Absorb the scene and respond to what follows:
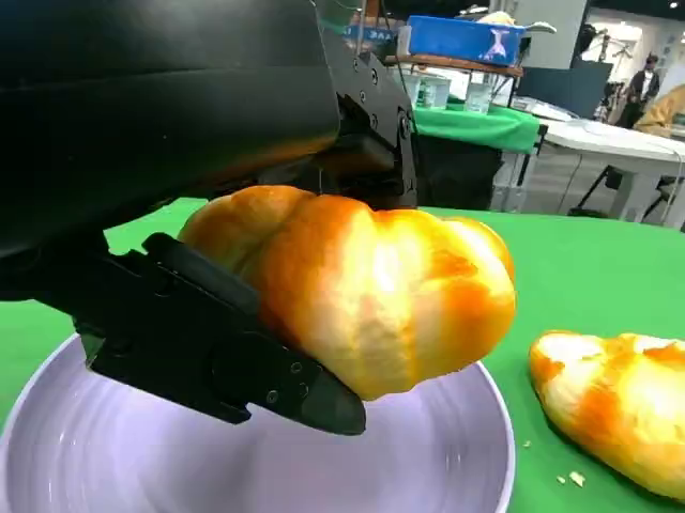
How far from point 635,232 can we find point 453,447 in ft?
1.52

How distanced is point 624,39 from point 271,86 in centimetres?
464.4

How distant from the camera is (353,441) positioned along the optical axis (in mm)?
183

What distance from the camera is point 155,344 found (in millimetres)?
80

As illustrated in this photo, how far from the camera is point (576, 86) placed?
4.876ft

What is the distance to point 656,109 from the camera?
2213 mm

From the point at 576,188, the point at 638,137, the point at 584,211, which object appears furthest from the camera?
the point at 576,188

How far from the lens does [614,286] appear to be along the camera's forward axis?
1.180 feet

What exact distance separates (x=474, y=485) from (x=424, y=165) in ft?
2.46

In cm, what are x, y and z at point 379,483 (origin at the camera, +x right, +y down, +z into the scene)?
(1.2, 9.0, 16.6)

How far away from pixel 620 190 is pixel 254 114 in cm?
122.5

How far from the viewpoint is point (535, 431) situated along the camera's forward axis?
202 mm

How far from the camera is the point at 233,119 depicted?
0.07 metres

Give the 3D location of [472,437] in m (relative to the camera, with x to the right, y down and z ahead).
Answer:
(0.054, 0.078, 0.181)

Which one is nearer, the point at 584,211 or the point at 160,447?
the point at 160,447

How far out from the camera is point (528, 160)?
87.0cm

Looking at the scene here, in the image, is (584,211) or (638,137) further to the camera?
(584,211)

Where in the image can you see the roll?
(375, 289)
